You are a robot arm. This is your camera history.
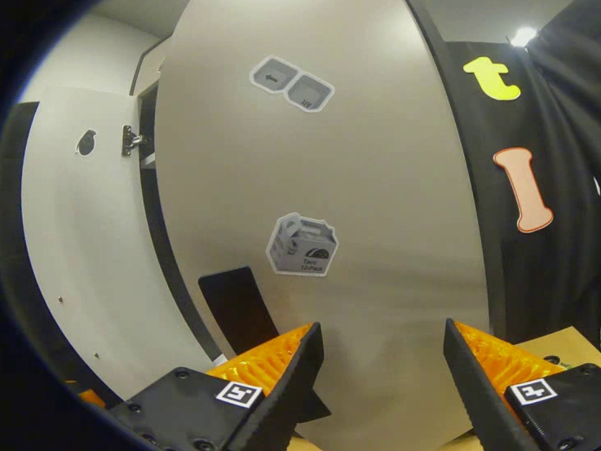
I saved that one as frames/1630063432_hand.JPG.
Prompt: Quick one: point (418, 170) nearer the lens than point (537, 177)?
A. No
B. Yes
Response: B.

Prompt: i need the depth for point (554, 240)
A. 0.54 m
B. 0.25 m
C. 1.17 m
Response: A.

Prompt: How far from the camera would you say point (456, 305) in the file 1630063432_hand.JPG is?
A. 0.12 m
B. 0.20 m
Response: B.

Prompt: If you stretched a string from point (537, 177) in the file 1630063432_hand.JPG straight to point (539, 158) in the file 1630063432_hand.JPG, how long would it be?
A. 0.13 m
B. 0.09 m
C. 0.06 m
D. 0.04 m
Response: B.

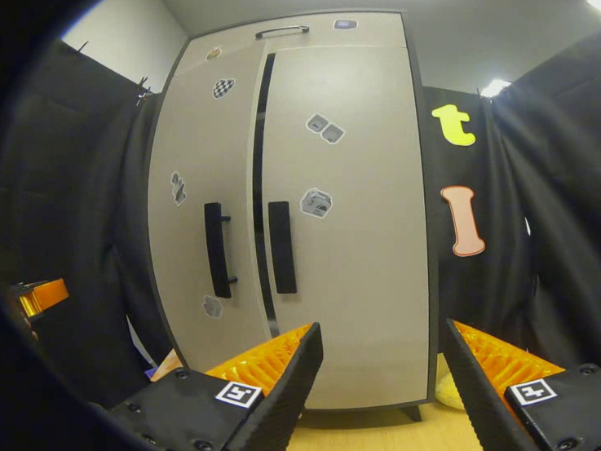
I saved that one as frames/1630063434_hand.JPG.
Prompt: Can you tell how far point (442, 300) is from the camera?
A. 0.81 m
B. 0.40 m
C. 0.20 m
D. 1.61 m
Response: A.

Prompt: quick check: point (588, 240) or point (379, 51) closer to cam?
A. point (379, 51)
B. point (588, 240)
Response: A.

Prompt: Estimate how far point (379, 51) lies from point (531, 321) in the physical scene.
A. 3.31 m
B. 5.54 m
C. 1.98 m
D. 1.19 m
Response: D.

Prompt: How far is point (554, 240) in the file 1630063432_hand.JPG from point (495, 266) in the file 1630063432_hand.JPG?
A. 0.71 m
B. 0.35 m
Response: A.

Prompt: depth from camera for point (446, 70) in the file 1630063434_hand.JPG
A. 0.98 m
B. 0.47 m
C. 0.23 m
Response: A.

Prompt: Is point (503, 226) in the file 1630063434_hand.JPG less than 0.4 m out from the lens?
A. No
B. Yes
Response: A.

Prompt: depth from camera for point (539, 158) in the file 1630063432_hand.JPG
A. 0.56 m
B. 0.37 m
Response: A.

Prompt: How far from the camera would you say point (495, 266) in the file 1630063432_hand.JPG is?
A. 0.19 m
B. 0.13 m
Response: A.

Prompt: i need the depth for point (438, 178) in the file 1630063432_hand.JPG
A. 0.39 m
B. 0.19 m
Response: B.

